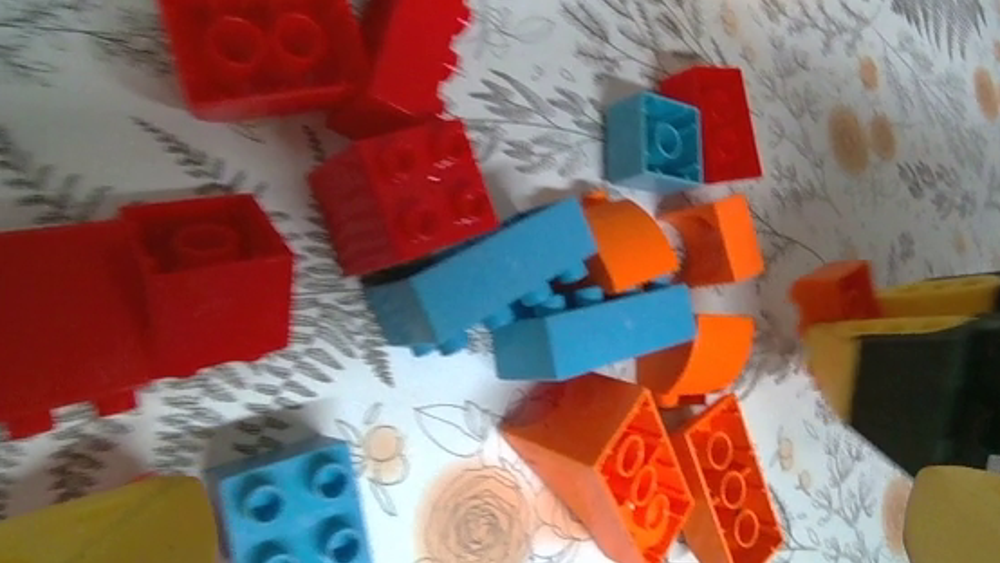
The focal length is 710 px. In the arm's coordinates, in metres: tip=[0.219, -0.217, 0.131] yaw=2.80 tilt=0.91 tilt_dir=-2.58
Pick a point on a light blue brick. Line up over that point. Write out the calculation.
Light blue brick: at (650, 129)
Spot straight below the gripper: (305, 458)
Gap right in the picture ≈ 0.121 m
Gap up in the picture ≈ 0.112 m
Picture right, in the arm's axes = (cos(yaw), sin(yaw)) = (cos(2.80), sin(2.80)) = (-0.942, 0.335)
Picture up, in the arm's axes = (-sin(yaw), cos(yaw)) = (-0.335, -0.942)
Move = gap right × picture right + gap up × picture up = 0.121 × (-0.942, 0.335) + 0.112 × (-0.335, -0.942) = (-0.152, -0.065) m
Goal = tip + move = (0.219, -0.217) + (-0.152, -0.065) = (0.067, -0.282) m
Distance to move = √((-0.152)² + (-0.065)²) = 0.165 m
Lined up before the move (within 0.02 m)? 0.165 ≥ 0.02, so no
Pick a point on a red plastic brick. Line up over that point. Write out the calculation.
Red plastic brick: at (264, 46)
Spot straight below the gripper: (305, 458)
Gap right in the picture ≈ -0.018 m
Gap up in the picture ≈ 0.102 m
Picture right, in the arm's axes = (cos(yaw), sin(yaw)) = (cos(2.80), sin(2.80)) = (-0.942, 0.335)
Picture up, in the arm's axes = (-sin(yaw), cos(yaw)) = (-0.335, -0.942)
Move = gap right × picture right + gap up × picture up = -0.018 × (-0.942, 0.335) + 0.102 × (-0.335, -0.942) = (-0.017, -0.102) m
Goal = tip + move = (0.219, -0.217) + (-0.017, -0.102) = (0.202, -0.319) m
Distance to move = √((-0.017)² + (-0.102)²) = 0.103 m
Lined up before the move (within 0.02 m)? 0.103 ≥ 0.02, so no
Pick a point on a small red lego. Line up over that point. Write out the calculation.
Small red lego: at (414, 18)
Spot straight below the gripper: (305, 458)
Gap right in the picture ≈ 0.017 m
Gap up in the picture ≈ 0.116 m
Picture right, in the arm's axes = (cos(yaw), sin(yaw)) = (cos(2.80), sin(2.80)) = (-0.942, 0.335)
Picture up, in the arm's axes = (-sin(yaw), cos(yaw)) = (-0.335, -0.942)
Move = gap right × picture right + gap up × picture up = 0.017 × (-0.942, 0.335) + 0.116 × (-0.335, -0.942) = (-0.055, -0.104) m
Goal = tip + move = (0.219, -0.217) + (-0.055, -0.104) = (0.164, -0.321) m
Distance to move = √((-0.055)² + (-0.104)²) = 0.118 m
Lined up before the move (within 0.02 m)? 0.118 ≥ 0.02, so no
